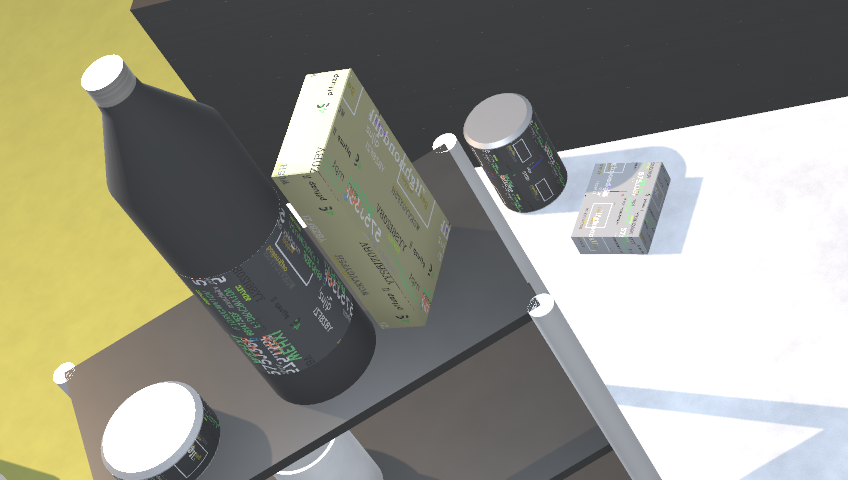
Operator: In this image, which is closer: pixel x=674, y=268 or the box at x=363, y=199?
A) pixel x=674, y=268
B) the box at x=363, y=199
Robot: B)
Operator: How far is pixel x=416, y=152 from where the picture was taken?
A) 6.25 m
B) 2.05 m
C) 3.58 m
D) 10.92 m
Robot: B)
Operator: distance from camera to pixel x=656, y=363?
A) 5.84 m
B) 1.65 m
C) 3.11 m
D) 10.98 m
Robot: B)
